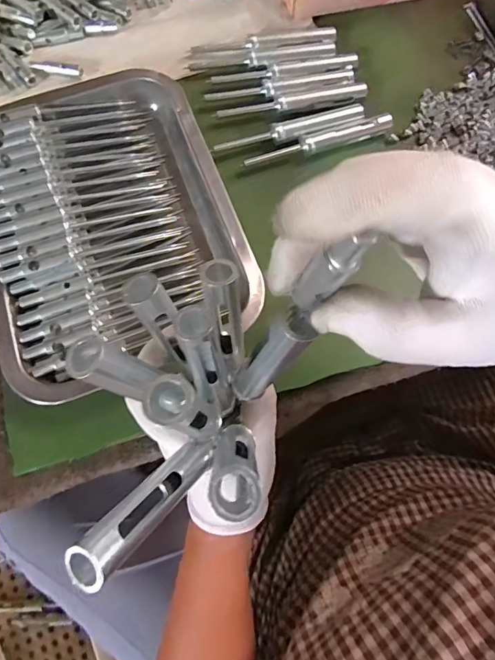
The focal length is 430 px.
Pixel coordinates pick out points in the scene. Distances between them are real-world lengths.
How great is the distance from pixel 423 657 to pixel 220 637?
129 millimetres

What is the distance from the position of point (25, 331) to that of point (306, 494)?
31.9 cm

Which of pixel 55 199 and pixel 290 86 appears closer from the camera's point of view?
pixel 55 199

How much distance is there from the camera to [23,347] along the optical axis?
1.002ft

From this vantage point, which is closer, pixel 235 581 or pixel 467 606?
pixel 467 606

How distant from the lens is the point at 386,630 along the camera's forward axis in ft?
0.78

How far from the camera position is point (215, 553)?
0.957 feet

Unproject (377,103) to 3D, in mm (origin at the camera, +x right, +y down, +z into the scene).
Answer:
(126, -219, 397)

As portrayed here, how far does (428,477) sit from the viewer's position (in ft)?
1.33

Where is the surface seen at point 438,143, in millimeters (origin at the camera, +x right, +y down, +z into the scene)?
(179, -175, 391)

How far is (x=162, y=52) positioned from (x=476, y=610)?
0.48 m

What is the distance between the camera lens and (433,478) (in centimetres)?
40.2

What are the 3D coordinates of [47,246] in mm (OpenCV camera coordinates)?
(-146, -62, 312)

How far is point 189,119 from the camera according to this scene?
1.147 feet

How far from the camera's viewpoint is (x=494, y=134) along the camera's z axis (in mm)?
390

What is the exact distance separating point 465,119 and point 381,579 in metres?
0.39

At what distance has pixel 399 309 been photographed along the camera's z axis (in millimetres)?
145

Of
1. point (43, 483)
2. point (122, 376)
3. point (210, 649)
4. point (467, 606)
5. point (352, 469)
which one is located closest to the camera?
point (122, 376)

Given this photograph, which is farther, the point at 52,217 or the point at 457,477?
the point at 457,477

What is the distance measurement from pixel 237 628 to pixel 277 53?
0.47 meters

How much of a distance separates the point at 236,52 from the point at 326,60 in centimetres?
8.8

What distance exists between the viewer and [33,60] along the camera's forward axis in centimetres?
39.1

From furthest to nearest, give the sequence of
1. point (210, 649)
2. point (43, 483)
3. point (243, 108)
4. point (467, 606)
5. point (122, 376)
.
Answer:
point (243, 108)
point (43, 483)
point (210, 649)
point (467, 606)
point (122, 376)
